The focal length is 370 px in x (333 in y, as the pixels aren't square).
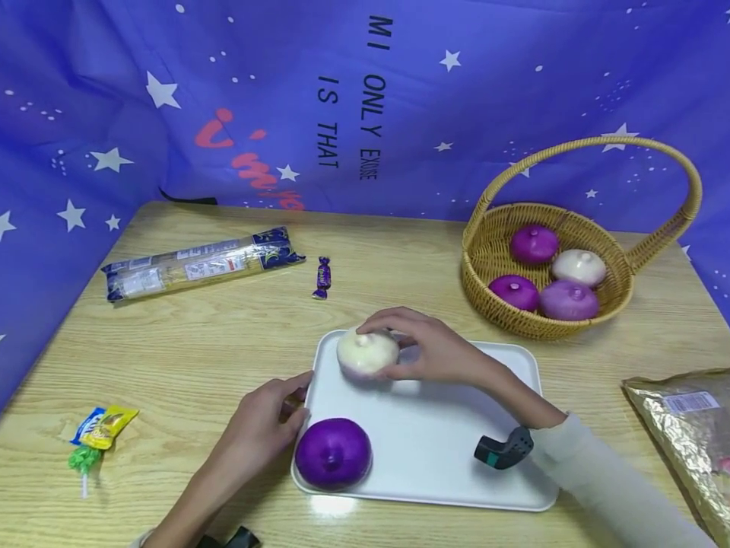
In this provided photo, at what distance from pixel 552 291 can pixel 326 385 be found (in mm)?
353

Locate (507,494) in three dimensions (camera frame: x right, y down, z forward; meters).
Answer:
(0.160, 0.274, 0.408)

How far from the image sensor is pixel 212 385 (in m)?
0.501

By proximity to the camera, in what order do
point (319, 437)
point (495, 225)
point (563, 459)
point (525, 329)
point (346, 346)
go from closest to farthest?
point (563, 459) → point (319, 437) → point (346, 346) → point (525, 329) → point (495, 225)

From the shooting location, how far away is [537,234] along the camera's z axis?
1.906 feet

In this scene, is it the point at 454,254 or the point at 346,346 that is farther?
the point at 454,254

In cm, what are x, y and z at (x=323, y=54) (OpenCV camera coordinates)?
(-4.7, -28.0, 43.4)

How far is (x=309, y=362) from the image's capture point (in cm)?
51.7

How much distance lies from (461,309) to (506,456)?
0.260 meters

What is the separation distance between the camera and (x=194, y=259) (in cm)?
58.9

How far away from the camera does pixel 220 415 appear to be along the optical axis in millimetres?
476

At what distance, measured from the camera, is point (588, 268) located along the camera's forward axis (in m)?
0.551

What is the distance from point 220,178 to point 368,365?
38.9 cm

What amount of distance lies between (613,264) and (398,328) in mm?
382

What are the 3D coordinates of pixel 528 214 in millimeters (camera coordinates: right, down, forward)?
(279, -114, 619)

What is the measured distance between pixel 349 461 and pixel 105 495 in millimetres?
270

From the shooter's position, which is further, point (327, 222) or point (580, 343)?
point (327, 222)

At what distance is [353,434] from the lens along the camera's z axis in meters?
0.407

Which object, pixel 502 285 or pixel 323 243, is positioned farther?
pixel 323 243

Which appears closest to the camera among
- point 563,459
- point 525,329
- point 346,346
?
point 563,459

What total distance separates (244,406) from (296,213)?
413 mm

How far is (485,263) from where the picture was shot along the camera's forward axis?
0.619 m

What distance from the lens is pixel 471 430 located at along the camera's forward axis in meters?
0.462
